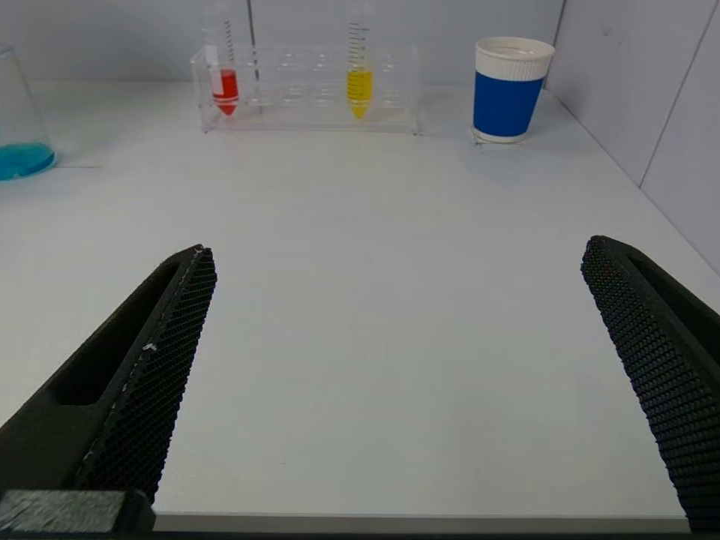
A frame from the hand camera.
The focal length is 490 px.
The real width of the blue-and-white paper cup seen at (512, 61) is roughly six centimetres.
The longest measurement of the blue-and-white paper cup seen at (512, 61) is around eleven centimetres.
